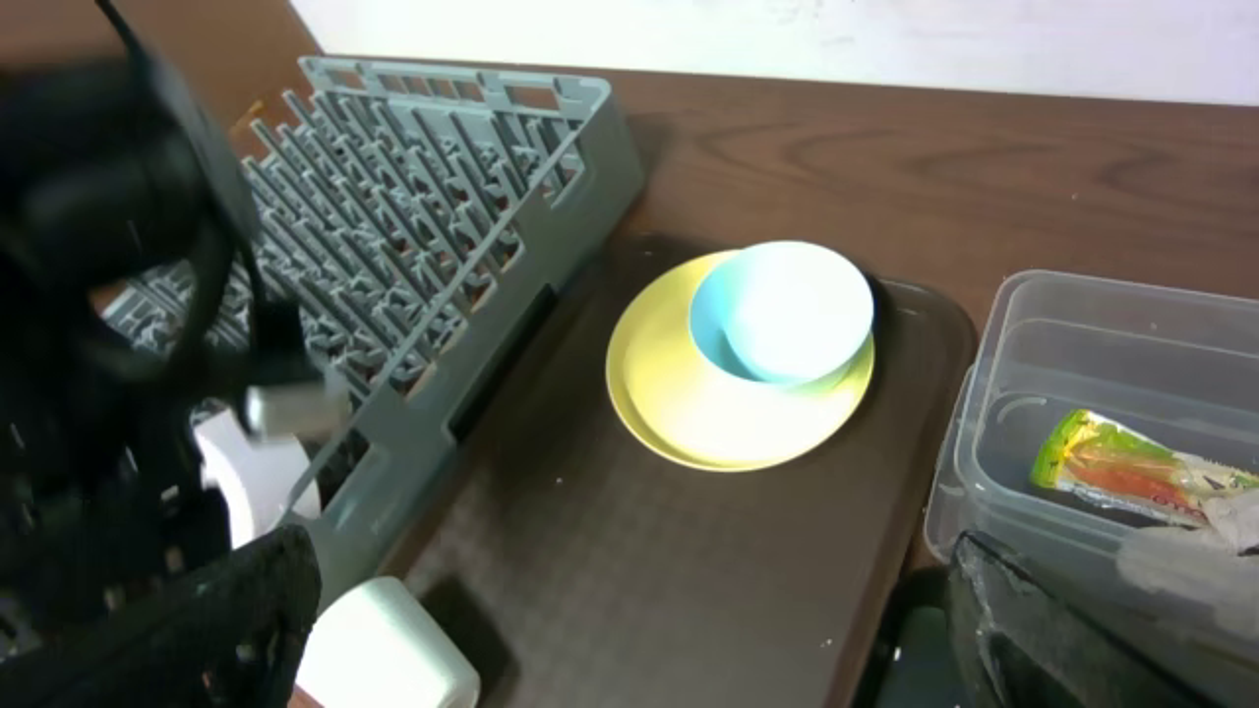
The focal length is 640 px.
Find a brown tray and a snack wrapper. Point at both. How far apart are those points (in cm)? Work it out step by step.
Brown tray: at (636, 581), depth ≈ 39.2 cm
Snack wrapper: at (1104, 463), depth ≈ 33.5 cm
Difference in the image plane ≈ 26.0 cm
Depth difference = 39.2 - 33.5 = 5.7 cm
Distance = √(difference in the image plane² + depth difference²) = √(26.0² + 5.7²) = 26.6 cm
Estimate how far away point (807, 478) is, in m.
0.399
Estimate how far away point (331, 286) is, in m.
0.623
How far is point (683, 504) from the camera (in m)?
0.412
